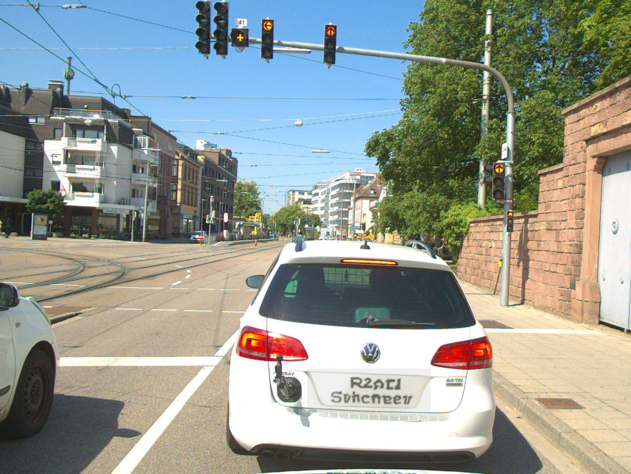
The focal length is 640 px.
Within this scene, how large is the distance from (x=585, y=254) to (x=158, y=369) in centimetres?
817

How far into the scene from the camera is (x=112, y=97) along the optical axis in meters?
19.9

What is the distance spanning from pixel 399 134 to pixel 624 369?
19493 millimetres

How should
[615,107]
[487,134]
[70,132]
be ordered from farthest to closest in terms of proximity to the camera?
1. [70,132]
2. [487,134]
3. [615,107]

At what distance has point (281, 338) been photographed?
4340 mm

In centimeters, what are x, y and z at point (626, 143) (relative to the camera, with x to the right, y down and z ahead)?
(503, -143, 1007)

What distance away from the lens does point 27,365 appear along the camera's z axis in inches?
179

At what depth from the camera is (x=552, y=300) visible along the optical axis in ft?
42.9

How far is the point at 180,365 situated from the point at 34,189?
7037cm

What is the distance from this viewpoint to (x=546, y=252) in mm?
13591

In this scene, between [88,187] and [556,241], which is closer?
[556,241]

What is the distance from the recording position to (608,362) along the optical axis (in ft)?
24.5

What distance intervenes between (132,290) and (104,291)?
0.67 metres

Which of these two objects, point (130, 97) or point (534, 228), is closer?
point (534, 228)

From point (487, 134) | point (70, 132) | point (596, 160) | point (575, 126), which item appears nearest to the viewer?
point (596, 160)

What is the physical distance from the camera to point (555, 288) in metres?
12.9

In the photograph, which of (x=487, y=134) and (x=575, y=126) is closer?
(x=575, y=126)

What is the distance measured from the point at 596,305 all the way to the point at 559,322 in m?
0.73

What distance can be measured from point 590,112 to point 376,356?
9557mm

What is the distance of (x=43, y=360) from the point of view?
190 inches

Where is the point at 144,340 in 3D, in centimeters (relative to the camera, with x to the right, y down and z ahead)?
(-233, 135, 884)

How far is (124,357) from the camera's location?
25.1ft

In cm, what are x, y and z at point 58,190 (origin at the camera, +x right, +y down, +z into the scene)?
(-2808, -483, 7109)
